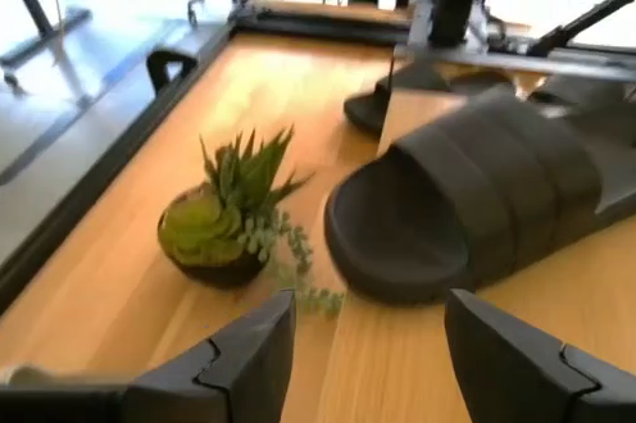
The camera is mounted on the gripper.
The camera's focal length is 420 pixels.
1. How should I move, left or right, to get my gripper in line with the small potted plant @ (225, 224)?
That's left.
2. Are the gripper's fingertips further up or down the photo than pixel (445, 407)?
The gripper's fingertips are further up in the photo.
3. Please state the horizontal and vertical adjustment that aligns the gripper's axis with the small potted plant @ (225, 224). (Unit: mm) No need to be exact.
Shift 101mm left and 51mm down.
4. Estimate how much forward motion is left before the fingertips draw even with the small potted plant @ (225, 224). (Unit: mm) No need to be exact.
221mm more.
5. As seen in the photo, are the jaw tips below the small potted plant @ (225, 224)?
Yes.
